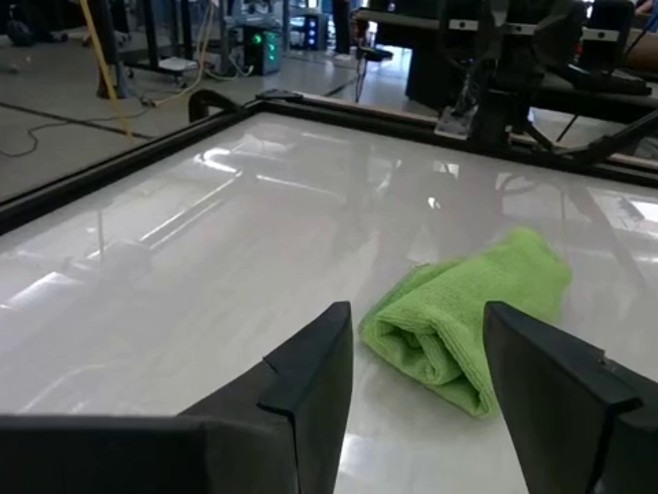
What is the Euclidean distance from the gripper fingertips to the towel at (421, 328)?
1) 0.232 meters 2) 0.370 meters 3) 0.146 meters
3)
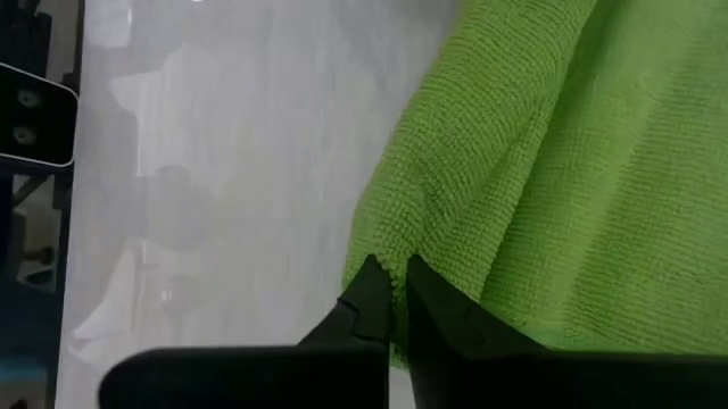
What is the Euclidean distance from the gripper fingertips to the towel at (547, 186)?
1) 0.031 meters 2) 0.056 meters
2)
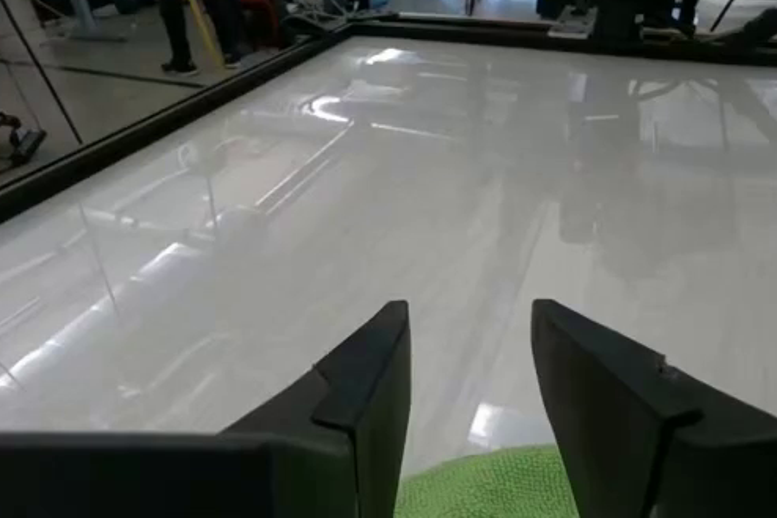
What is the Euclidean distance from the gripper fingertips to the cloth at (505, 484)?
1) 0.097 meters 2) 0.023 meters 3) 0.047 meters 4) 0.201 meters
1)
